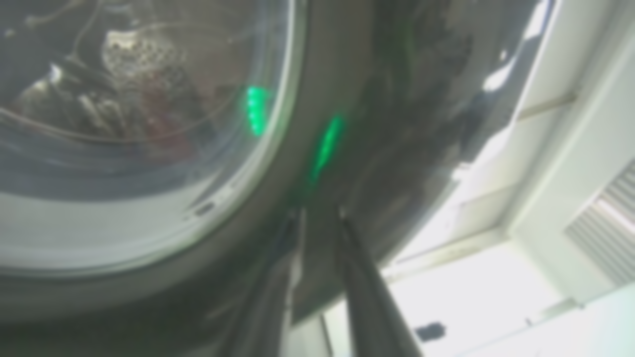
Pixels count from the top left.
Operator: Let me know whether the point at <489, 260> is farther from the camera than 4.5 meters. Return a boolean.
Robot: False
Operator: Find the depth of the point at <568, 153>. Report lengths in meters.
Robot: 2.04 meters
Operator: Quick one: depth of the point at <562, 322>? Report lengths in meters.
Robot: 1.10 meters
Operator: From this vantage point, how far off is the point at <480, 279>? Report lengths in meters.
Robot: 2.61 meters
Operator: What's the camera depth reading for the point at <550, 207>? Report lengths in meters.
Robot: 2.35 meters
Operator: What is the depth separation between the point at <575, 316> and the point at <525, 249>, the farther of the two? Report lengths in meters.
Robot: 1.62 meters
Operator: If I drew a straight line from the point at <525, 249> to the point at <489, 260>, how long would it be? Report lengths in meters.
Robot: 0.44 meters
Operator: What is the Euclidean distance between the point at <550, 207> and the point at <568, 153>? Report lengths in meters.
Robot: 0.60 meters
